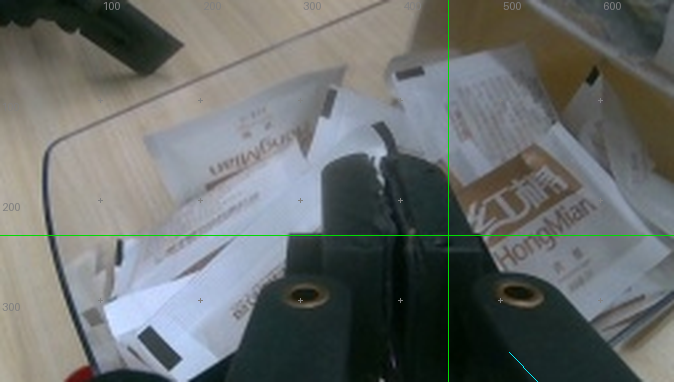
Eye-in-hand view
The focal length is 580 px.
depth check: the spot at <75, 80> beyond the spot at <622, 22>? yes
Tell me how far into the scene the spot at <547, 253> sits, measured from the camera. 15.8 centimeters
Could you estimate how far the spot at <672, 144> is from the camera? 16.9 centimeters
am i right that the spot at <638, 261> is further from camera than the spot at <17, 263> no
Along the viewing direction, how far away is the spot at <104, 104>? 25.0 centimeters
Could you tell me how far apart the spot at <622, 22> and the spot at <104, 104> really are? 20.5 centimeters
